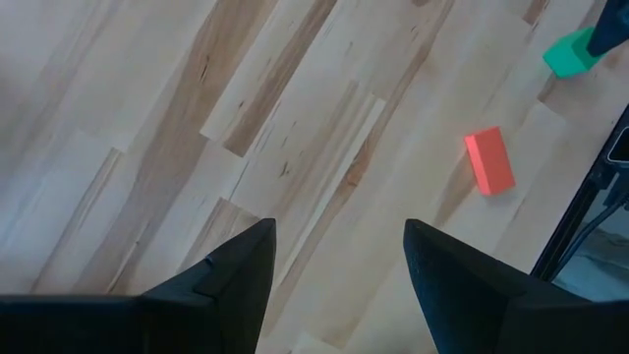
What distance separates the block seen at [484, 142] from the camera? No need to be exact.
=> It's roughly 12 inches from the lens.
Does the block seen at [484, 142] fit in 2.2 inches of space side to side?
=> yes
